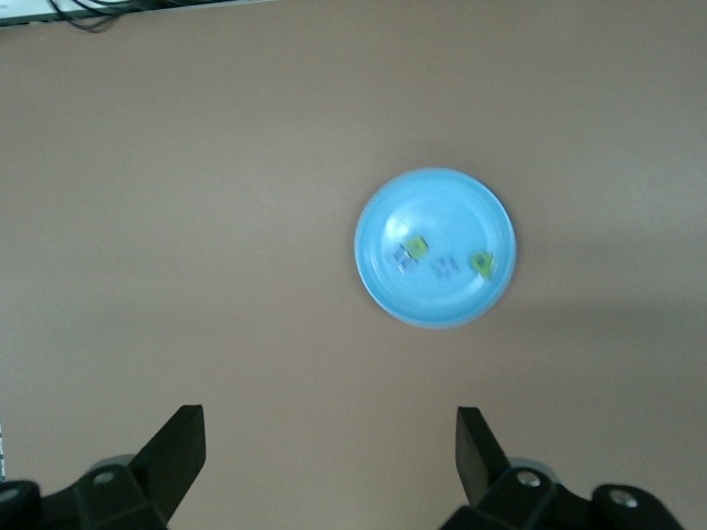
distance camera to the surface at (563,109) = 0.524 m.
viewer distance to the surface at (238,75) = 0.589 m.
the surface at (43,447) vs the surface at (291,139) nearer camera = The surface at (291,139).
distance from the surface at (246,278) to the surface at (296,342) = 0.117 m.
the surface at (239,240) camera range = 0.614 m.
